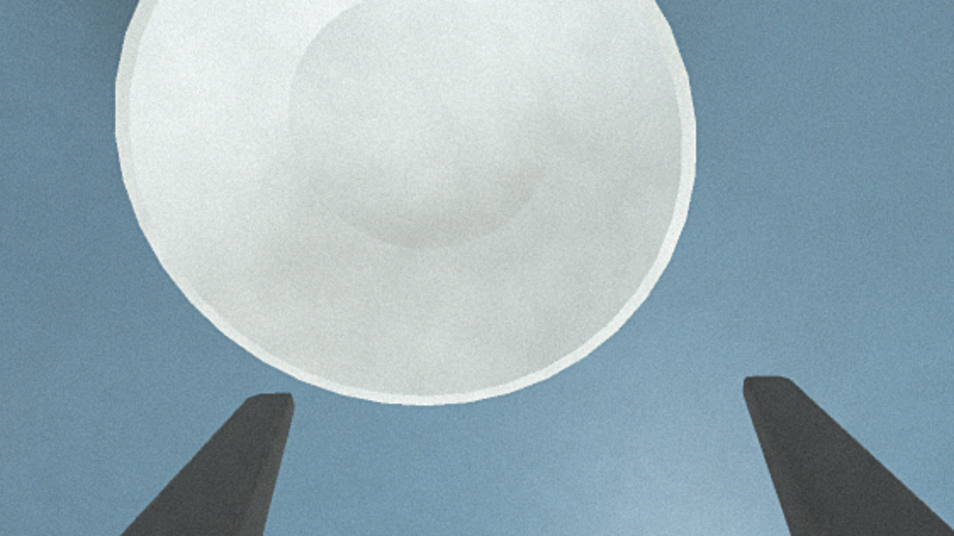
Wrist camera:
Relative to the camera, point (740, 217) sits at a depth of 22.2 centimeters.
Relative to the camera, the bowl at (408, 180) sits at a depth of 21.2 centimeters.
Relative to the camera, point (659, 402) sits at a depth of 25.4 centimeters.
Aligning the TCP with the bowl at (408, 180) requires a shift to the left.
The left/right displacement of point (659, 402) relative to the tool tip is 4.8 centimeters to the right.
